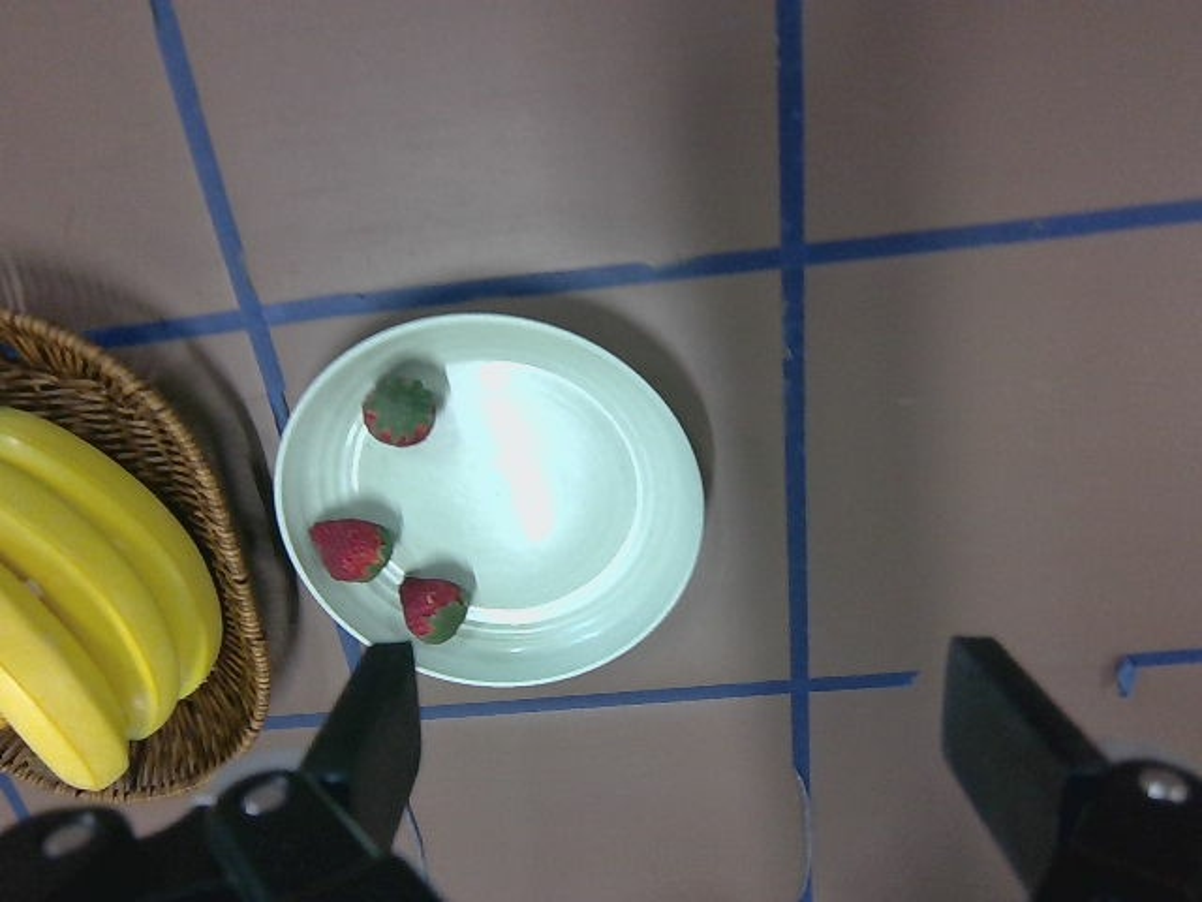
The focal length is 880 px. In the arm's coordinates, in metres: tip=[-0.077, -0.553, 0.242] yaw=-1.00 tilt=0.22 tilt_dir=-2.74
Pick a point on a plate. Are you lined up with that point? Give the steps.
Plate: pixel (549, 497)
Going straight down, the gripper lands at: (673, 307)
Error right in the picture ≈ -0.058 m
Error up in the picture ≈ -0.091 m
Picture right, in the arm's axes = (cos(yaw), sin(yaw)) = (cos(-1.00), sin(-1.00)) = (0.540, -0.841)
Picture up, in the arm's axes = (-sin(yaw), cos(yaw)) = (0.841, 0.540)
Move = error right × picture right + error up × picture up = -0.058 × (0.540, -0.841) + (-0.091) × (0.841, 0.540) = (-0.108, 0.000) m
Target = tip + move = (-0.077, -0.553) + (-0.108, 0.000) = (-0.185, -0.553) m
Length of the move = √((-0.108)² + 0.000²) = 0.108 m
Lined up (within 0.02 m)? 0.108 ≥ 0.02, so no
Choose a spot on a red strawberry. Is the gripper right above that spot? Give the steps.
Red strawberry: pixel (352, 545)
Going straight down, the gripper lands at: (673, 307)
Error right in the picture ≈ -0.149 m
Error up in the picture ≈ -0.105 m
Picture right, in the arm's axes = (cos(yaw), sin(yaw)) = (cos(-1.00), sin(-1.00)) = (0.540, -0.841)
Picture up, in the arm's axes = (-sin(yaw), cos(yaw)) = (0.841, 0.540)
Move = error right × picture right + error up × picture up = -0.149 × (0.540, -0.841) + (-0.105) × (0.841, 0.540) = (-0.169, 0.069) m
Target = tip + move = (-0.077, -0.553) + (-0.169, 0.069) = (-0.246, -0.484) m
Length of the move = √((-0.169)² + 0.069²) = 0.183 m
Lined up (within 0.02 m)? 0.183 ≥ 0.02, so no
